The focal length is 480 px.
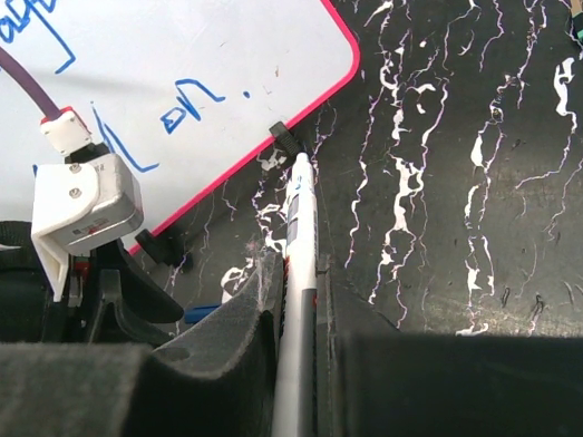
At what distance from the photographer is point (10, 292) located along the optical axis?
269 mm

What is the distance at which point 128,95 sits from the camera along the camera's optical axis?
0.391 meters

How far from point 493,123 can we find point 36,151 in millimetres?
364

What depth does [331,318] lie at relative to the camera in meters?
0.092

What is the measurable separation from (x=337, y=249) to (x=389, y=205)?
0.054 metres

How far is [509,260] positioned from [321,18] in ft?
0.778

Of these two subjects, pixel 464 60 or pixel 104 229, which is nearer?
pixel 104 229

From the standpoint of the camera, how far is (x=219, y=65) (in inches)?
15.36

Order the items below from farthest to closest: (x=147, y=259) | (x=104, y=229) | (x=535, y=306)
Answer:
(x=147, y=259) > (x=535, y=306) > (x=104, y=229)

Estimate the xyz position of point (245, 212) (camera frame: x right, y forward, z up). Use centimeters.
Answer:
(-4.0, 43.5, 0.6)

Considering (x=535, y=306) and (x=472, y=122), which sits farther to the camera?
(x=472, y=122)

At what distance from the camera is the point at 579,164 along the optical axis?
330 millimetres

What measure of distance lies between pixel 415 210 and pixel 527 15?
19.5 cm

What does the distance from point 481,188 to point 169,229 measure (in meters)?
0.280

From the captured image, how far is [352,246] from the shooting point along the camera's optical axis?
38.1cm

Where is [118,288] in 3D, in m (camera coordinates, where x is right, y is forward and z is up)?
(-0.097, 0.280, -0.039)

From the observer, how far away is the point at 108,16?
0.367 m

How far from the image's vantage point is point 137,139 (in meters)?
0.405

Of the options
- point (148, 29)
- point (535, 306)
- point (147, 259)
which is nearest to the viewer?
point (535, 306)

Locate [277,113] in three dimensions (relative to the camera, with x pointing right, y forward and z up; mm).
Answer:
(-12, 410, 89)

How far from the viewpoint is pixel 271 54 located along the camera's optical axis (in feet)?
1.284

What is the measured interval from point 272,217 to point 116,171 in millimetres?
187

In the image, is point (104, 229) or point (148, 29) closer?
point (104, 229)
